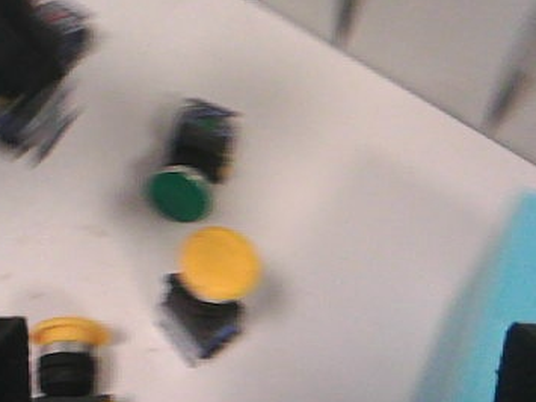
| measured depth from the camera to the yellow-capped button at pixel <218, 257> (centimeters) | 34.7 |
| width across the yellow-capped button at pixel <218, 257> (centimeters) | 3.7 |
